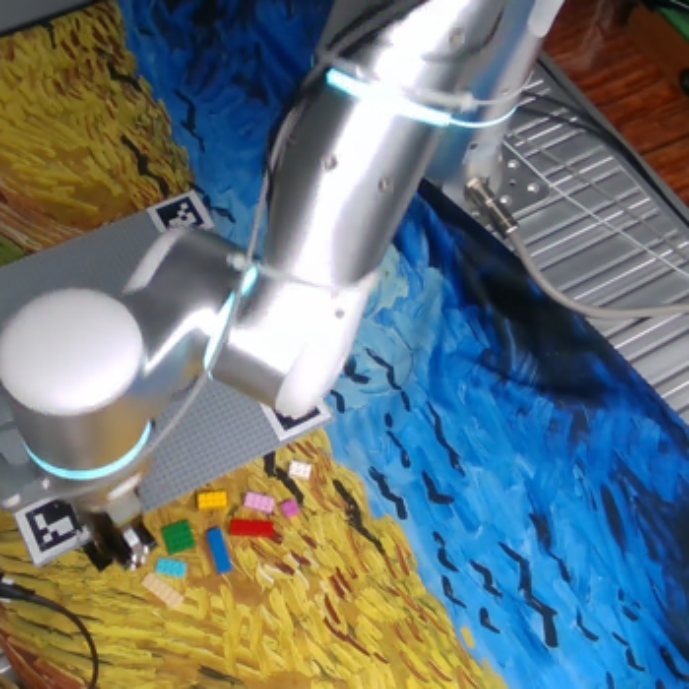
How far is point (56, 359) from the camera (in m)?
0.55
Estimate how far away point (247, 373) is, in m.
0.64
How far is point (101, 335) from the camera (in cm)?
55.8
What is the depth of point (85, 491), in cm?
69.7
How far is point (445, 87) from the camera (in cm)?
56.8
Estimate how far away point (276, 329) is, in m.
0.63
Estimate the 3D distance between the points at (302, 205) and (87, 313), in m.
0.16
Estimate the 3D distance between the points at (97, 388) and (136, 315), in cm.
5.4
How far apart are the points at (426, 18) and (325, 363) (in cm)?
23.1
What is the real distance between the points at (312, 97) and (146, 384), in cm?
21.9
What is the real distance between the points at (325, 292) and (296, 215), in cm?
5.6
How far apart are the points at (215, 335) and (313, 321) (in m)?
0.07
